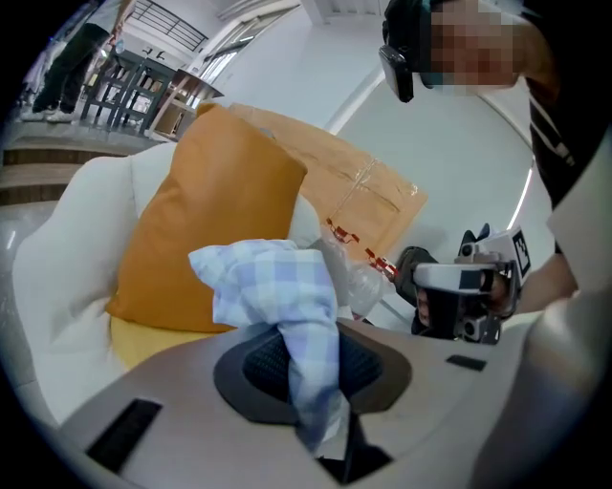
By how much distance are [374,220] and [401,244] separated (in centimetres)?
37.3

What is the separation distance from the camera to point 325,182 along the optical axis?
3.008ft

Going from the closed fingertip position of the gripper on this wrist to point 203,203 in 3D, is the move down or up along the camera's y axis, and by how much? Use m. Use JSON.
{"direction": "up", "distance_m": 0.125}

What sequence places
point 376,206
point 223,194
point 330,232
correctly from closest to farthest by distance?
point 223,194 < point 330,232 < point 376,206

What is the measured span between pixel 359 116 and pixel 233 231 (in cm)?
140.1

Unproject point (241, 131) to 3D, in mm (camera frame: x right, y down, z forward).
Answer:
(-153, -265, 266)

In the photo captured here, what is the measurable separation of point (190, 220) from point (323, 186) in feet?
2.82

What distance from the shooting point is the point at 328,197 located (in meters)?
0.92

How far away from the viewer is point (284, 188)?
333mm

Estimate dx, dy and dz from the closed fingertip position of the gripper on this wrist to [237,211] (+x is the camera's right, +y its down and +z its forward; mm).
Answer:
(-139, -117, 142)

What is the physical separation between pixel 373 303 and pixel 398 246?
0.59 meters

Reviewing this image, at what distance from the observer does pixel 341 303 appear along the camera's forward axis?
47.5 centimetres

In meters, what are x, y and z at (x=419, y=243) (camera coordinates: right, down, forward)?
(0.866, -0.018, 0.957)

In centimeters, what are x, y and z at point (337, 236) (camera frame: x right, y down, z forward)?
(14.9, -4.5, 71.5)

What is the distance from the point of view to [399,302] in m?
0.88

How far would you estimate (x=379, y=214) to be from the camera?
2.756 feet

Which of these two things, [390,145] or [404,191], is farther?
[390,145]

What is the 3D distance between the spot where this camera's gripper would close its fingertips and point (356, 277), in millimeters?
644

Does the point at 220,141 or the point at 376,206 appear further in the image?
the point at 376,206

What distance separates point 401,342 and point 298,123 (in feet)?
4.32

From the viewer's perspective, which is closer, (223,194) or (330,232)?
(223,194)

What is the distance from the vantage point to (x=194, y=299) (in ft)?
0.65

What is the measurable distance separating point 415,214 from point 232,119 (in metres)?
1.00

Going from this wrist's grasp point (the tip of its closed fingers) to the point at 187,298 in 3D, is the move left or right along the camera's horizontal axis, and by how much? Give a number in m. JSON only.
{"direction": "left", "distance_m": 0.206}

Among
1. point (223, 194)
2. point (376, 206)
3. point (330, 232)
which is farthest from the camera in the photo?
point (376, 206)

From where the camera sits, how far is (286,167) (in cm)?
33.5

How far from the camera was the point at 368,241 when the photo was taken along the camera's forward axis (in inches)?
34.51
